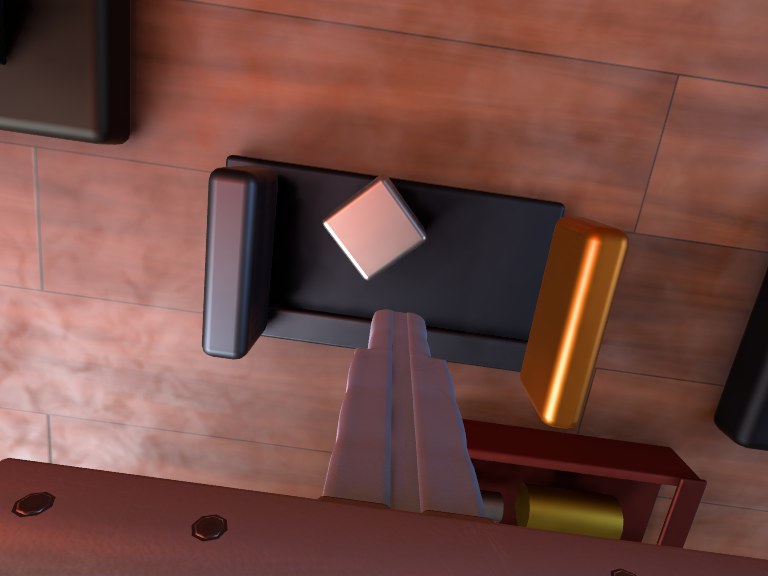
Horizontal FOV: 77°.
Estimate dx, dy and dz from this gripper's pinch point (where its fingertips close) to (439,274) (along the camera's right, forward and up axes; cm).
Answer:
(3.5, 14.4, 3.1)

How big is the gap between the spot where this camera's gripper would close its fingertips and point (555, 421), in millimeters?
131

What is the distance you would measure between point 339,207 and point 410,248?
0.052 metres

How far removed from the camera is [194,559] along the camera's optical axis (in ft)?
0.200

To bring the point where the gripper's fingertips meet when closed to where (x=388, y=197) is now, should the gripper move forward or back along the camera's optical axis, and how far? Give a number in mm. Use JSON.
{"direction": "forward", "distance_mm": 91}

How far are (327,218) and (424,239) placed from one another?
6.3 centimetres

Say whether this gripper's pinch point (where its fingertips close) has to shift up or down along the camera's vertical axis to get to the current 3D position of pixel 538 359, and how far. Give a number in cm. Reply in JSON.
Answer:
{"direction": "down", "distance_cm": 2.3}

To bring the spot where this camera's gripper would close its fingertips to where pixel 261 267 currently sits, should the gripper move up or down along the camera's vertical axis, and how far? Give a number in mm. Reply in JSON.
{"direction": "up", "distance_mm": 35}

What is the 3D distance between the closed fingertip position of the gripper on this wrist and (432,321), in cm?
15.7

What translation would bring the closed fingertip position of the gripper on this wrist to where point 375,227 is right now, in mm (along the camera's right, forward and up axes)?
(-10, 96, 59)

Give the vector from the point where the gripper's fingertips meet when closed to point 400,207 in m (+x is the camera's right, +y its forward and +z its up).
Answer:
(0.005, 0.092, 0.071)

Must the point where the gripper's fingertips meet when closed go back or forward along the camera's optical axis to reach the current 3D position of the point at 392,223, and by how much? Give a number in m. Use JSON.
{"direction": "forward", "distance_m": 0.095}

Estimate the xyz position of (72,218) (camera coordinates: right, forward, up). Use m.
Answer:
(-0.235, 0.364, 0.052)

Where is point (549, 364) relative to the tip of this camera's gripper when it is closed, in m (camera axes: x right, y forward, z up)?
(0.091, 0.073, -0.023)

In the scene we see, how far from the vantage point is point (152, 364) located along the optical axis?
395 mm

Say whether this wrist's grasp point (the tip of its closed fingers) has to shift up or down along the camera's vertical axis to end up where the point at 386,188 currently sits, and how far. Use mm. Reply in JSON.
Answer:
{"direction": "up", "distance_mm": 82}

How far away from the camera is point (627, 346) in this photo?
0.382 metres

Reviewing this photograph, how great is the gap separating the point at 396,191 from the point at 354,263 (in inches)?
2.08

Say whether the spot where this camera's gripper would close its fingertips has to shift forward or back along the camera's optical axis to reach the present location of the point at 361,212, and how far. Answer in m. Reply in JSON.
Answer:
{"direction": "forward", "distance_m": 0.093}

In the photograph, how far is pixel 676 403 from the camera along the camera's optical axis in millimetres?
394
